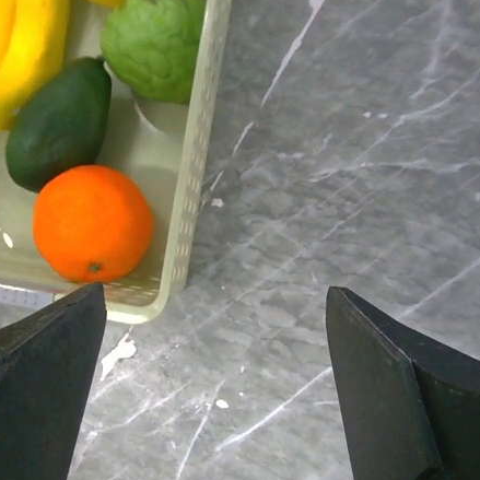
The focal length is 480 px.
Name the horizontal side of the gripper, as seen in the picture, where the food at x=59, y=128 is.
Left
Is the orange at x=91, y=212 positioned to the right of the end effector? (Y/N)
N
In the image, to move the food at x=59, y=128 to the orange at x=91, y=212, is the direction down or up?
Down
